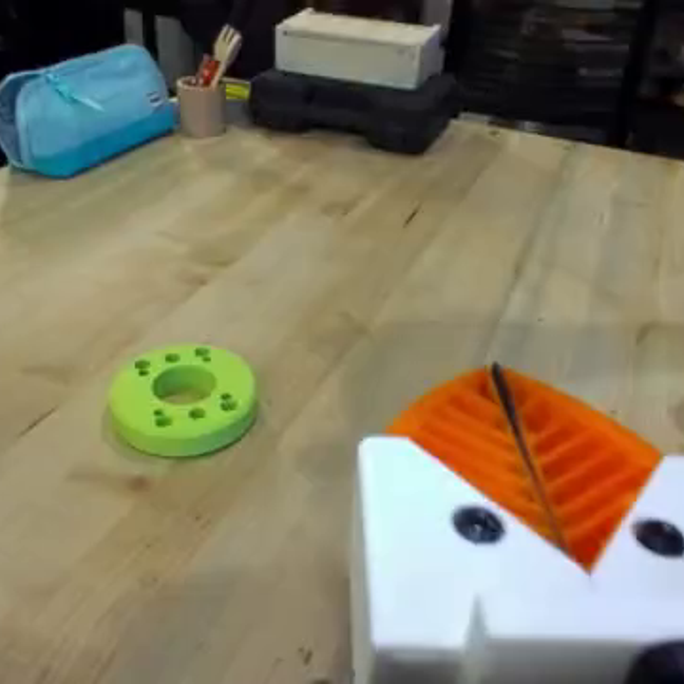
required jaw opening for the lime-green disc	3.3 inches
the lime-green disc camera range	17.0 inches
